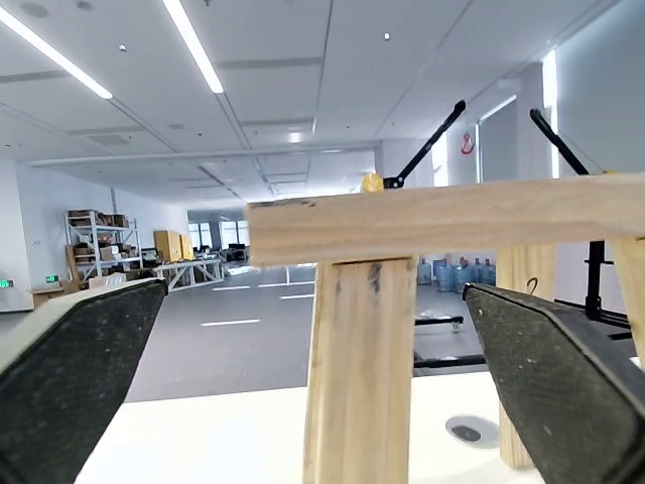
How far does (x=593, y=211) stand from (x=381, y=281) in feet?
0.321

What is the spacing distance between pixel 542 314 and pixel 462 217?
6.4 cm

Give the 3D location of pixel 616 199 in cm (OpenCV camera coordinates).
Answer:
(12.9, -2.9, 13.4)

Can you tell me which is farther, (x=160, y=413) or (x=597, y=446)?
(x=160, y=413)

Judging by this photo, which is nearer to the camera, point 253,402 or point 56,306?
point 56,306

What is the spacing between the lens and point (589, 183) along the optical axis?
0.132 meters

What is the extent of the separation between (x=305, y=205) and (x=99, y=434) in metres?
0.085

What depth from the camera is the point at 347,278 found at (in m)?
0.121

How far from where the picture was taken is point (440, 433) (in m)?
0.333

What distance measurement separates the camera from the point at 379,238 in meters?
0.114

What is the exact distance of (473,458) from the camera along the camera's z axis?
294 mm

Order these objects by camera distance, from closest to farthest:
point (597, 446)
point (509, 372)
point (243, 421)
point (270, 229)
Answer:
point (597, 446) < point (509, 372) < point (270, 229) < point (243, 421)

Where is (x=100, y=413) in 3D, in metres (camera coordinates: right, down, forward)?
(-0.050, 0.033, 0.068)

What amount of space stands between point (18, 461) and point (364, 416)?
0.106 m

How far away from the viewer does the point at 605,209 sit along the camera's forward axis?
13.3cm

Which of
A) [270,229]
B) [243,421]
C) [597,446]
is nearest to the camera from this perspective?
[597,446]

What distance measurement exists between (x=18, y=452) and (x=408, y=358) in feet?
0.375

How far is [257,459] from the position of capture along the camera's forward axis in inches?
12.36

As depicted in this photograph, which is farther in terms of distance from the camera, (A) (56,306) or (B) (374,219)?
(B) (374,219)

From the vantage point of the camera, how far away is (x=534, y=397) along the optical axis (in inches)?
2.58

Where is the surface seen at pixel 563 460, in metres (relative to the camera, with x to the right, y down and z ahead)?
(0.046, 0.037, 0.058)

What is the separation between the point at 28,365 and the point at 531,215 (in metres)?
0.158

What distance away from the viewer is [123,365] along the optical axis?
77 mm
